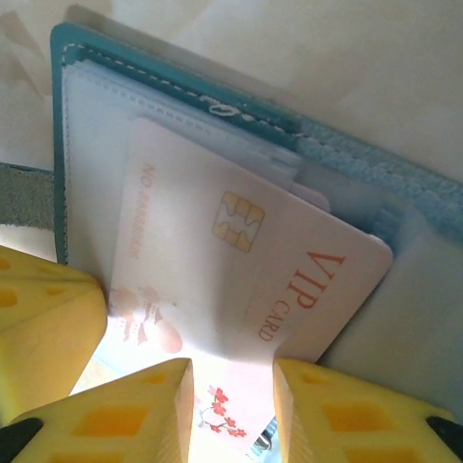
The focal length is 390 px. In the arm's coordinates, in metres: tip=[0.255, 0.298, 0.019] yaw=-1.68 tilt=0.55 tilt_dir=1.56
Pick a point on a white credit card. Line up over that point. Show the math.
White credit card: pixel (236, 276)
Spot straight below the gripper: (244, 365)
Offset right in the image ≈ -0.002 m
Offset up in the image ≈ 0.026 m
Image right, in the arm's axes = (cos(yaw), sin(yaw)) = (cos(-1.68), sin(-1.68)) = (-0.109, -0.994)
Image up, in the arm's axes = (-sin(yaw), cos(yaw)) = (0.994, -0.109)
Move = offset right * image right + offset up * image up = -0.002 * (-0.109, -0.994) + 0.026 * (0.994, -0.109) = (0.026, -0.001) m
Target = tip + move = (0.255, 0.298) + (0.026, -0.001) = (0.281, 0.297) m
Distance to move = sqrt(0.026^2 + (-0.001)^2) = 0.026 m
Lined up before the move (within 0.02 m)? 0.026 >= 0.02, so no
